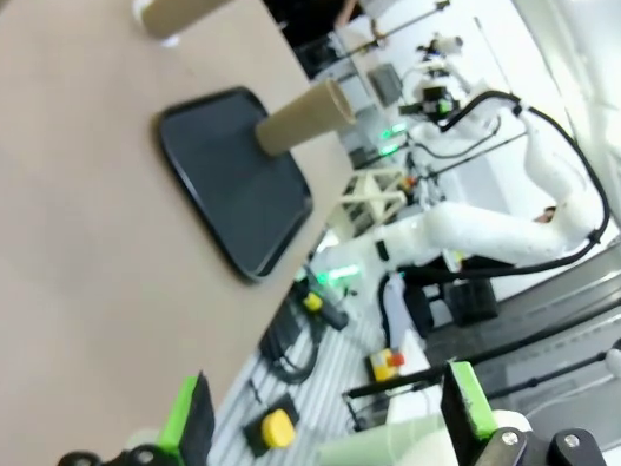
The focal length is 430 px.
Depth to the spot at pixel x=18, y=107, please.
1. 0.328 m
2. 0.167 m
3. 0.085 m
1
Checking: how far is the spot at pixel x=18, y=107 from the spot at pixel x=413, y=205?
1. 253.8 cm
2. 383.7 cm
1
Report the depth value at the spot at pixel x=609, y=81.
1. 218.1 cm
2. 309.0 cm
2
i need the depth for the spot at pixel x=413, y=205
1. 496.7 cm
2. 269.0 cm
2
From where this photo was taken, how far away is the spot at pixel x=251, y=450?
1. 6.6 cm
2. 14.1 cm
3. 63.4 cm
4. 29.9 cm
3
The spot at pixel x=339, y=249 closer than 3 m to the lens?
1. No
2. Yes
2
